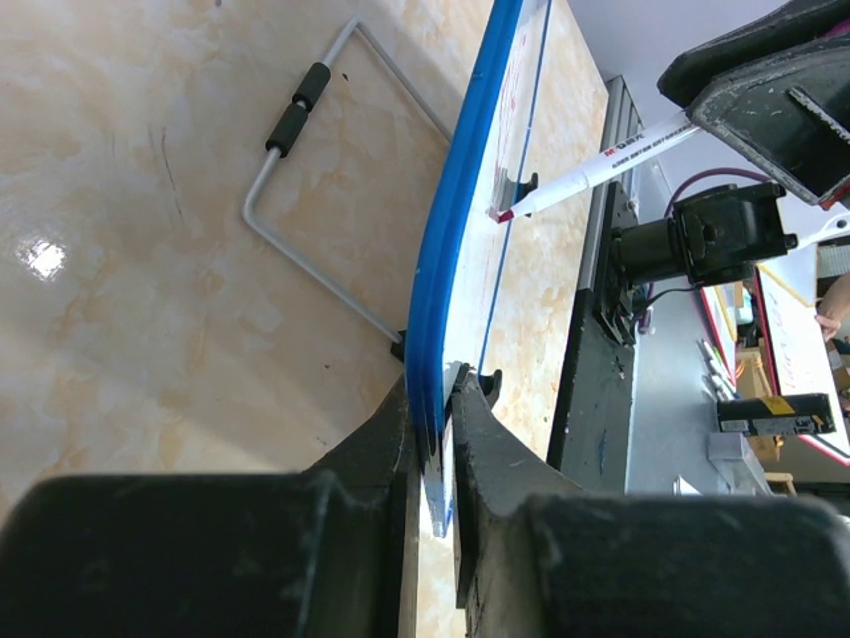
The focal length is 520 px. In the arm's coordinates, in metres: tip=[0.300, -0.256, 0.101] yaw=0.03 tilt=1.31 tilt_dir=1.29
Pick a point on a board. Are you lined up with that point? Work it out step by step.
Board: pixel (500, 72)
Going straight down, the gripper lands at: (264, 412)
Gap right in the picture ≈ -0.046 m (measured parallel to the ground, though from here the point appears right of the landing spot)
Gap up in the picture ≈ 0.045 m
Picture right, in the arm's axes = (cos(yaw), sin(yaw)) = (cos(0.03), sin(0.03)) = (1.000, 0.030)
Picture up, in the arm's axes = (-sin(yaw), cos(yaw)) = (-0.030, 1.000)
Move = gap right × picture right + gap up × picture up = -0.046 × (1.000, 0.030) + 0.045 × (-0.030, 1.000) = (-0.047, 0.044) m
New position = tip + move = (0.300, -0.256) + (-0.047, 0.044) = (0.253, -0.212) m
Length of the move = √((-0.047)² + 0.044²) = 0.064 m
Lined up (within 0.02 m)? 0.064 ≥ 0.02, so no
